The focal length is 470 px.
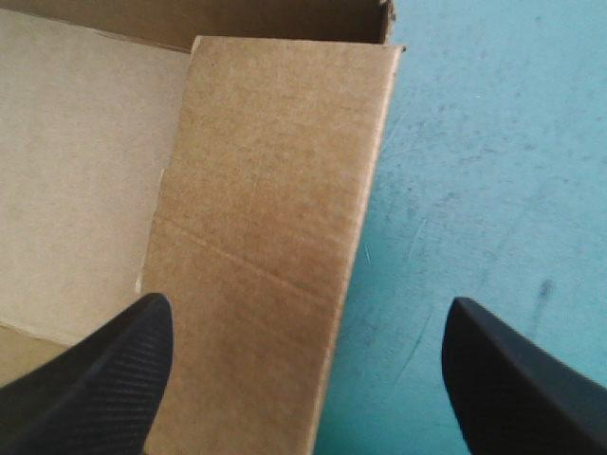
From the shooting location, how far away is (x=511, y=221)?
0.825 ft

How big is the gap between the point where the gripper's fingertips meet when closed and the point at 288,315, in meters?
0.03

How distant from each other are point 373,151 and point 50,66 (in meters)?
0.22

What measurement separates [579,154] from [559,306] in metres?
0.08

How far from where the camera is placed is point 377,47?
14.2 cm

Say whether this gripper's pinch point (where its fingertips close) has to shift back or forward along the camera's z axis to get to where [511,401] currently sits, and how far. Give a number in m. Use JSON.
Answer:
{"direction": "back", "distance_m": 0.035}

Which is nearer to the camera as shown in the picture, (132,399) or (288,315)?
(132,399)

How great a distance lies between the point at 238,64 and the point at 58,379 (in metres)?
0.13

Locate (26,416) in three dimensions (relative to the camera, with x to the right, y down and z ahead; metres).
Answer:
(-0.039, 0.030, 0.067)

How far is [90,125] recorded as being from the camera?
26.8cm

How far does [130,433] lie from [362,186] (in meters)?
0.09

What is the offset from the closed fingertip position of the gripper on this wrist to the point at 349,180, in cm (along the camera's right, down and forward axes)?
(1.3, -4.0, 1.9)

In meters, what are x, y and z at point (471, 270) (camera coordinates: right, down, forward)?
(0.091, 0.035, 0.253)

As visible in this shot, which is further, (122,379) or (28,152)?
(28,152)

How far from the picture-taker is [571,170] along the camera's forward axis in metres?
0.25

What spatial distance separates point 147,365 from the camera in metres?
0.10

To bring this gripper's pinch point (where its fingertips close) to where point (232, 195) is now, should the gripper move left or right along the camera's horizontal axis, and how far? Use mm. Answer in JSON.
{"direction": "left", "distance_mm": 27}

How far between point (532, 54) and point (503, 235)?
98 millimetres

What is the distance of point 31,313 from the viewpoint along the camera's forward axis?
0.873 feet

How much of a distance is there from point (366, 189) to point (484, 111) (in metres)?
0.15

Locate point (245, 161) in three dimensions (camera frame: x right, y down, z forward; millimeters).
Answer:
(-21, -16, 169)

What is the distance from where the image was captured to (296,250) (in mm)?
149

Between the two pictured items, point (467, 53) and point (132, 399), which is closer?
point (132, 399)

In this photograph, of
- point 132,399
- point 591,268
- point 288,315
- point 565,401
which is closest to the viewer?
point 565,401

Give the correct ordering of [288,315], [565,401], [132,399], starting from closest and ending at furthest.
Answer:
[565,401], [132,399], [288,315]

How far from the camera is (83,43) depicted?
0.27 meters

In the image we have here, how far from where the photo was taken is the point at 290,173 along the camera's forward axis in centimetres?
15.5
